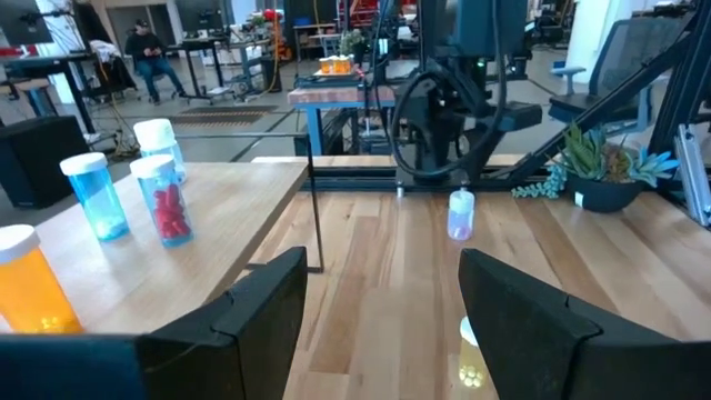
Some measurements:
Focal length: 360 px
If this scene were split into depth-ordered layers for compositing, would the layer for the blue bottle at <82, 167> sit below the layer for the yellow bottle at <36, 307>? Return JSON. Answer: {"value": "yes"}
Turn the image a quarter turn anticlockwise: which of the blue bottle at <82, 167> or the yellow bottle at <36, 307> is then nearer the left-hand edge? Return JSON. Answer: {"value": "the blue bottle"}
A time-of-flight sensor at the camera times light round trips. Which gives the shorter round trip: the blue bottle at <82, 167> or the yellow bottle at <36, 307>? Return JSON. Answer: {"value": "the yellow bottle"}
If you faced the camera, which of your ears, left or right, would be farther from the blue bottle at <82, 167>? Return JSON. Answer: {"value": "left"}
